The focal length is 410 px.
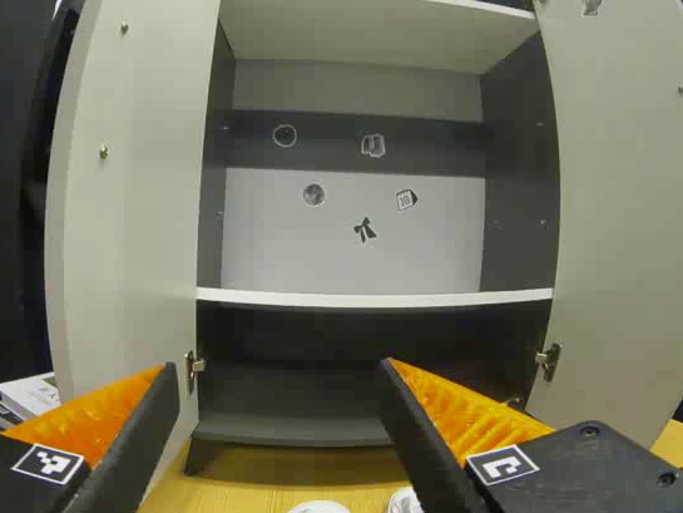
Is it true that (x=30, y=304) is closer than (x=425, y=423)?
No

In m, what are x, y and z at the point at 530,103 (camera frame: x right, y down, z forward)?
(0.310, -0.258, 0.544)

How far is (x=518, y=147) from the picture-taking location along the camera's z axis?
1.955 feet

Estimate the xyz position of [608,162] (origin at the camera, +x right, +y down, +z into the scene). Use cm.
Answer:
(31.9, -10.7, 38.4)

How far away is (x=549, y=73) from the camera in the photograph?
47.9 centimetres

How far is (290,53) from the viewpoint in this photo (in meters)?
0.626

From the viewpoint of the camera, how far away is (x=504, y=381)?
0.594 meters

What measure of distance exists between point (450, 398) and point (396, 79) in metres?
0.702

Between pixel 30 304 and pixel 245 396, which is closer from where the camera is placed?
pixel 245 396

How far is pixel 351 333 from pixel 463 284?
0.773ft

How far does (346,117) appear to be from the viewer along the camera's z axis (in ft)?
2.214

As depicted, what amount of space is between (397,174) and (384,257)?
17.0 centimetres

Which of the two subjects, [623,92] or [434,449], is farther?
[623,92]

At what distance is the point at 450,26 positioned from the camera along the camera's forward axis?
1.708 ft

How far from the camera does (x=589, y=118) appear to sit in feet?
1.334

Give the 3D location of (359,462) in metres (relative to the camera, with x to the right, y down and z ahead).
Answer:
(0.037, 0.362, 0.545)

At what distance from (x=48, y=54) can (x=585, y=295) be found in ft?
3.980

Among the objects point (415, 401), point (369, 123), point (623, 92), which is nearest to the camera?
point (415, 401)

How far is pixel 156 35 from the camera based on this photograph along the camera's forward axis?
261 mm

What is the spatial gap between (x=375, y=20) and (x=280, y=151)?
0.300 metres

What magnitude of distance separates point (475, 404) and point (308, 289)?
1.938 feet

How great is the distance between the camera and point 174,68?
32.0 cm

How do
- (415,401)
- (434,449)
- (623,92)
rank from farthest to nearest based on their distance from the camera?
1. (623,92)
2. (415,401)
3. (434,449)
